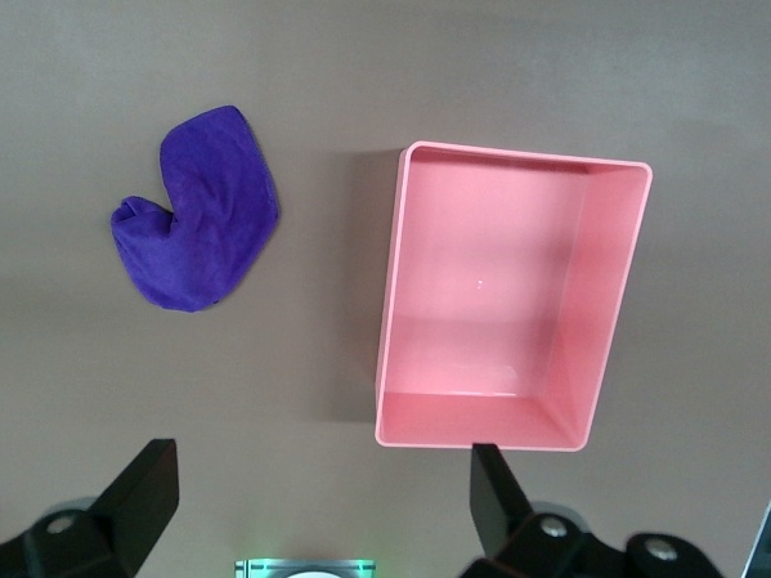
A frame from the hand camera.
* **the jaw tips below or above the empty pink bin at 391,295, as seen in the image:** Below.
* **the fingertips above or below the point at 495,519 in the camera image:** Above.
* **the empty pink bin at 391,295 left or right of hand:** Right.
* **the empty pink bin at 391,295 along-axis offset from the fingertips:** 33.3 cm.
